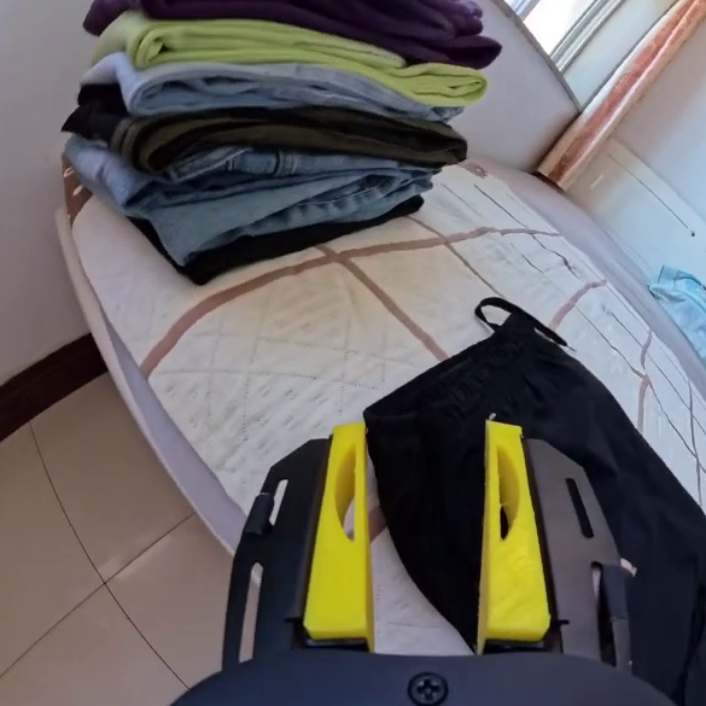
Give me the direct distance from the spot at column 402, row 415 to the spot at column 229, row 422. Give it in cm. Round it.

11 centimetres

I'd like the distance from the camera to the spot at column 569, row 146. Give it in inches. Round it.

57 inches

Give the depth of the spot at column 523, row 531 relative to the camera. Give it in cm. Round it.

7 centimetres

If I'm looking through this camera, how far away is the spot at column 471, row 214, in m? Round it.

0.58 metres

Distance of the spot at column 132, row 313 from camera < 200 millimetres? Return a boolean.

false

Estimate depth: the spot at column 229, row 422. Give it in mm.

208 millimetres

